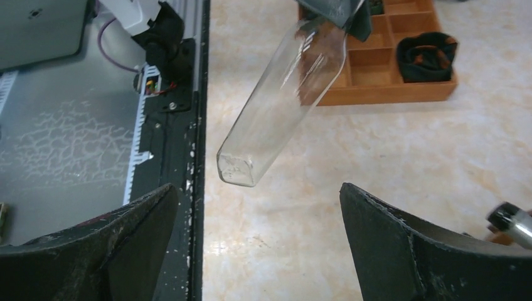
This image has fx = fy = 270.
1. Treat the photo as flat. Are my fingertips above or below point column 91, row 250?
above
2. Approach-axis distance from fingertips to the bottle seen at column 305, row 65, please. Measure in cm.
about 14.3 cm
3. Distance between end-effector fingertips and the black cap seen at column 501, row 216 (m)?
about 0.264 m
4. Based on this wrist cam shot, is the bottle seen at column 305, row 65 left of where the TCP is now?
nope
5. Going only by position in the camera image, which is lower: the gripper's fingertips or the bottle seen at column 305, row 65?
the gripper's fingertips
